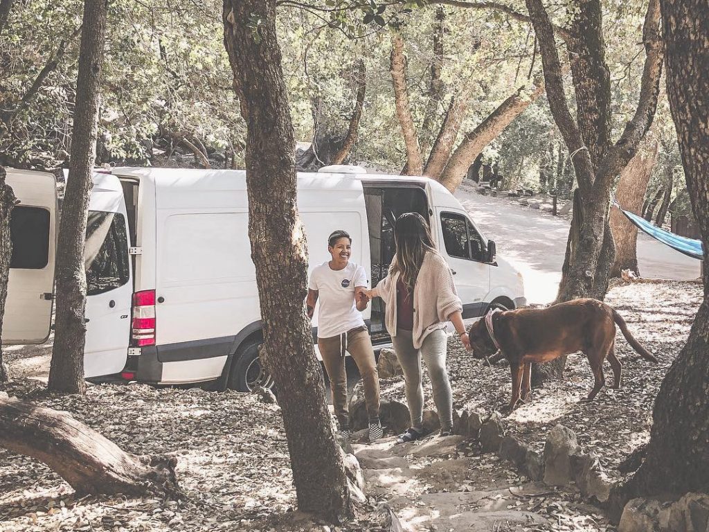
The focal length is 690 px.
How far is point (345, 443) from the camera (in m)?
5.566
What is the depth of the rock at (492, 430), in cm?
540.6
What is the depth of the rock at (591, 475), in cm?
415.2
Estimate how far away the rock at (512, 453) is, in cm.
501.2
